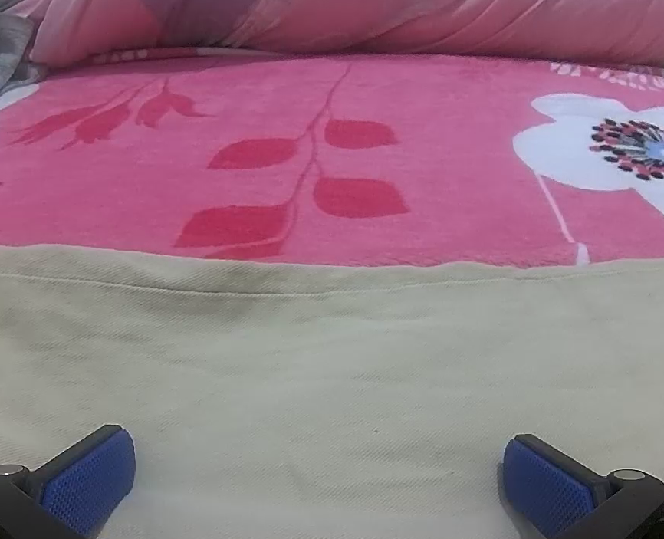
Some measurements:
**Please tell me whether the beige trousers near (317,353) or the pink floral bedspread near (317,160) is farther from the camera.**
the pink floral bedspread

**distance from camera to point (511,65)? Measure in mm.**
509 mm

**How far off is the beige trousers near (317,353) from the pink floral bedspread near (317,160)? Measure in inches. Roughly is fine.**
7 in

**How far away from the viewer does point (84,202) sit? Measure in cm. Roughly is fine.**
27 cm

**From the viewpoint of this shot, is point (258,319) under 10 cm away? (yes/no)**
no

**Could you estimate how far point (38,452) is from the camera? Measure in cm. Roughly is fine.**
13 cm

